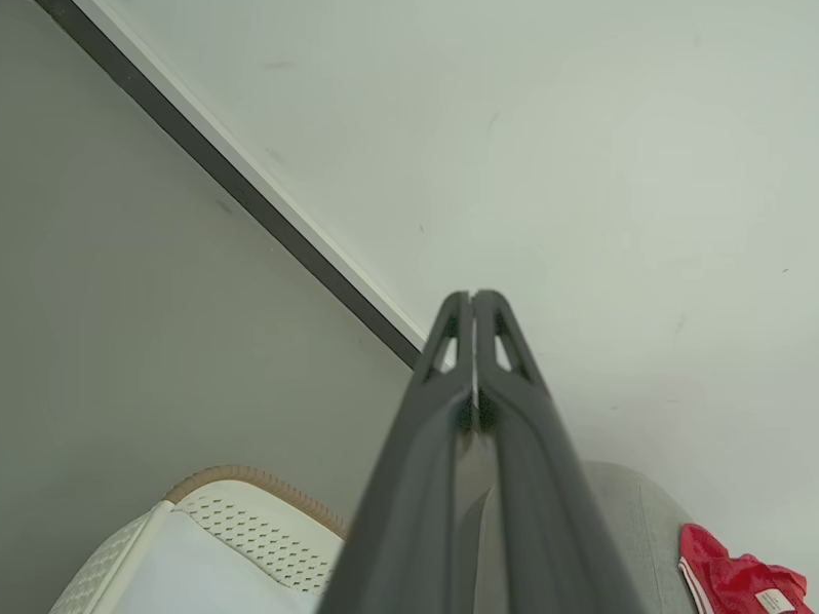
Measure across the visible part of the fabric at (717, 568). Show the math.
True span ~ 11.0 cm
Edges: (679, 568), (785, 568)
Apparent span = 785 - 679 = 106 px
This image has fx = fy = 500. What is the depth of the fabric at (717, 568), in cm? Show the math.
Distance from the camera = focal length * true span / apparent span = 500 * 11.0 / 106 = 51.9 cm
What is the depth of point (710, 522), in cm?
107.0
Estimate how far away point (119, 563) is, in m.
0.301
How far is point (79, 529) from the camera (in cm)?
40.8
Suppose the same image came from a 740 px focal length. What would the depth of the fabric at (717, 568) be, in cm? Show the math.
Distance from the camera = focal length * true span / apparent span = 740 * 11.0 / 106 = 76.8 cm
